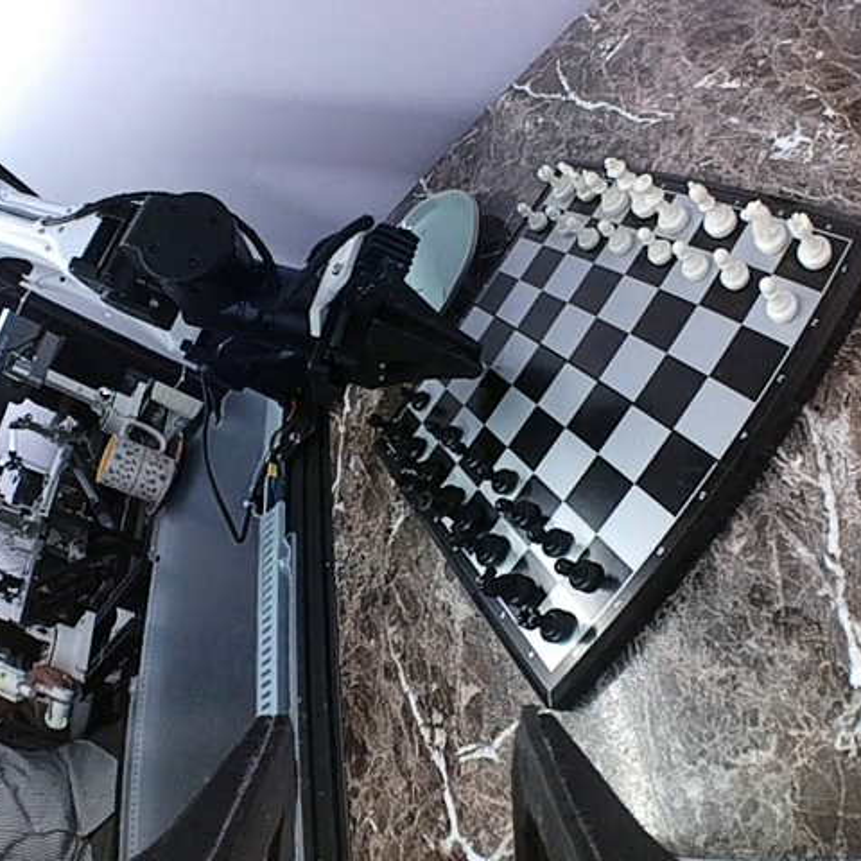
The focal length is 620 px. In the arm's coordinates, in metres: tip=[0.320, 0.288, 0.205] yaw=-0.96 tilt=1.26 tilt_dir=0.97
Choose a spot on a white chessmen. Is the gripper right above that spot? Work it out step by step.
White chessmen: at (815, 252)
Where the gripper would land: (762, 755)
Error right in the picture ≈ 0.106 m
Error up in the picture ≈ 0.195 m
Picture right, in the arm's axes = (cos(yaw), sin(yaw)) = (cos(-0.96), sin(-0.96)) = (0.574, -0.819)
Picture up, in the arm's axes = (-sin(yaw), cos(yaw)) = (0.819, 0.574)
Move = error right × picture right + error up × picture up = 0.106 × (0.574, -0.819) + 0.195 × (0.819, 0.574) = (0.221, 0.025) m
Goal = tip + move = (0.320, 0.288) + (0.221, 0.025) = (0.541, 0.313) m
Length of the move = √(0.221² + 0.025²) = 0.222 m
Lined up (within 0.02 m)? 0.222 ≥ 0.02, so no
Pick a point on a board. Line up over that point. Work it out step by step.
Board: at (639, 393)
Where the gripper would land: (762, 755)
Error right in the picture ≈ -0.012 m
Error up in the picture ≈ 0.187 m
Picture right, in the arm's axes = (cos(yaw), sin(yaw)) = (cos(-0.96), sin(-0.96)) = (0.574, -0.819)
Picture up, in the arm's axes = (-sin(yaw), cos(yaw)) = (0.819, 0.574)
Move = error right × picture right + error up × picture up = -0.012 × (0.574, -0.819) + 0.187 × (0.819, 0.574) = (0.146, 0.117) m
Goal = tip + move = (0.320, 0.288) + (0.146, 0.117) = (0.466, 0.405) m
Length of the move = √(0.146² + 0.117²) = 0.187 m
Lined up to begin with (within 0.02 m)? 0.187 ≥ 0.02, so no
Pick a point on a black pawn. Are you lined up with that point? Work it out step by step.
Black pawn: at (587, 574)
Where the gripper would land: (762, 755)
Error right in the picture ≈ -0.060 m
Error up in the picture ≈ 0.101 m
Picture right, in the arm's axes = (cos(yaw), sin(yaw)) = (cos(-0.96), sin(-0.96)) = (0.574, -0.819)
Picture up, in the arm's axes = (-sin(yaw), cos(yaw)) = (0.819, 0.574)
Move = error right × picture right + error up × picture up = -0.060 × (0.574, -0.819) + 0.101 × (0.819, 0.574) = (0.048, 0.107) m
Goal = tip + move = (0.320, 0.288) + (0.048, 0.107) = (0.368, 0.395) m
Length of the move = √(0.048² + 0.107²) = 0.117 m
Lined up (within 0.02 m)? 0.117 ≥ 0.02, so no
